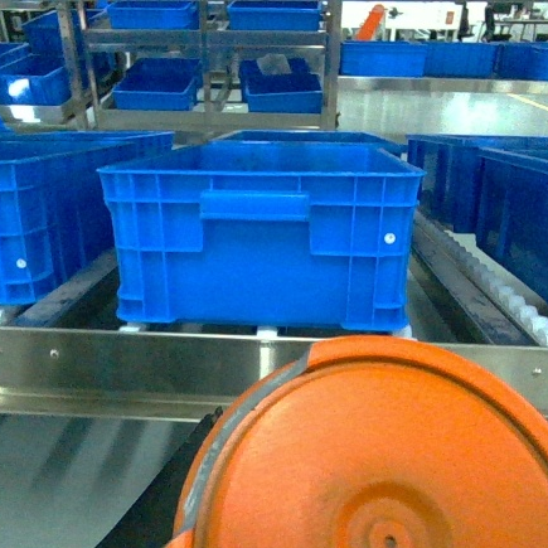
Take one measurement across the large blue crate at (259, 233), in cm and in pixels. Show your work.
Real size ≈ 29.4 cm
Endpoints: (115, 228), (410, 239)
Size in pixels = √((410 - 115)² + (239 - 228)²) = 295 px
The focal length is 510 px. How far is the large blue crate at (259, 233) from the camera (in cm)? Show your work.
Depth = focal length × real size / size in pixels = 510 × 29.4 / 295 = 50.8 cm
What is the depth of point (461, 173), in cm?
90.8
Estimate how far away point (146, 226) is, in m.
0.503
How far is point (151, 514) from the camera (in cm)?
7.6
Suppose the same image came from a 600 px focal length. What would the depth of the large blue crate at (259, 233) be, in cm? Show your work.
Depth = focal length × real size / size in pixels = 600 × 29.4 / 295 = 59.8 cm
